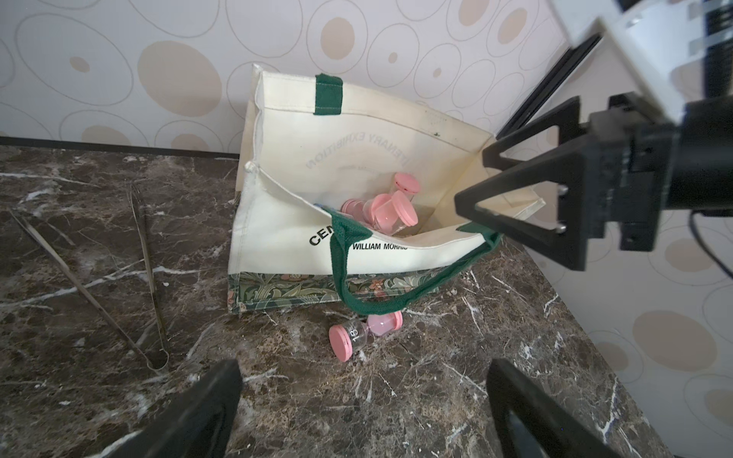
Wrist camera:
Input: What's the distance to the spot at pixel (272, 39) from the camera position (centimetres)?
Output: approx. 39.2 cm
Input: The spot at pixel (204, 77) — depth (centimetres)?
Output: approx. 39.7 cm
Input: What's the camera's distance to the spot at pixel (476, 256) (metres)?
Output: approx. 0.279 m
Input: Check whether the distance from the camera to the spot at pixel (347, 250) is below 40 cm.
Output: yes
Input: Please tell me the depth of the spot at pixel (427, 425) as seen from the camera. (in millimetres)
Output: approx. 334 mm
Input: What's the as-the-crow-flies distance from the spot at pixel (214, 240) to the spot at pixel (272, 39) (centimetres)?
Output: approx. 29.6 cm
